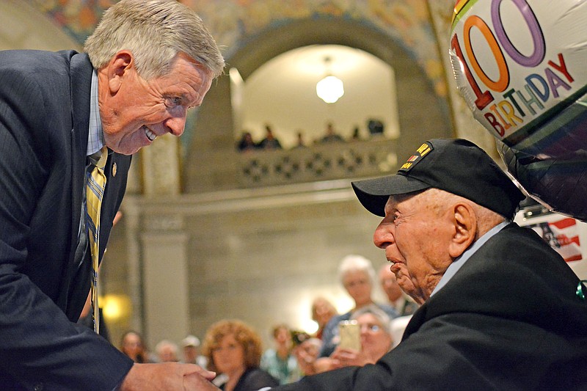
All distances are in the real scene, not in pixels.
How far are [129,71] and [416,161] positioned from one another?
0.90 meters

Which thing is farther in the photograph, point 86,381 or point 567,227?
point 567,227

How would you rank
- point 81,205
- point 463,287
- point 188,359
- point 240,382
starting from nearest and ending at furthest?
1. point 463,287
2. point 81,205
3. point 240,382
4. point 188,359

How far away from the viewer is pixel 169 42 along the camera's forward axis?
7.76ft

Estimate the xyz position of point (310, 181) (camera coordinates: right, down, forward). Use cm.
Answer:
(33, -26, 1516)

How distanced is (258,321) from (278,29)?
5.56 meters

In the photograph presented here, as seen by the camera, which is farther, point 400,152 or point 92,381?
point 400,152

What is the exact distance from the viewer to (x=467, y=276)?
75.7 inches

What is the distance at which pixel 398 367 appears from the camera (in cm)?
184

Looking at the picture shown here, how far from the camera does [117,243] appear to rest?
13961 millimetres

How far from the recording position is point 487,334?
183cm

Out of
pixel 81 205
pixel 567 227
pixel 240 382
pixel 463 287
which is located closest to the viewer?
pixel 463 287

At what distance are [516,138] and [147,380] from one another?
3.78 ft

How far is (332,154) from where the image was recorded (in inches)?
606

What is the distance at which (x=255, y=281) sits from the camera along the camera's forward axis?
14.7 m

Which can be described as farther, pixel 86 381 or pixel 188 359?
pixel 188 359

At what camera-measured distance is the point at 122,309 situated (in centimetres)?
1380

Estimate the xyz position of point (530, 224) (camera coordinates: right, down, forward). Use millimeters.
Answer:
(855, 106, 2896)

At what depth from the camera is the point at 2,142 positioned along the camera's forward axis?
209 cm

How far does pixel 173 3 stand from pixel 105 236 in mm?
836

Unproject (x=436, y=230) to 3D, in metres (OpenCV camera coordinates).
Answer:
(0.38, 0.09, 2.16)

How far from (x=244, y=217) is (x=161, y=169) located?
1755 mm

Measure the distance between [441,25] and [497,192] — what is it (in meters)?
12.3
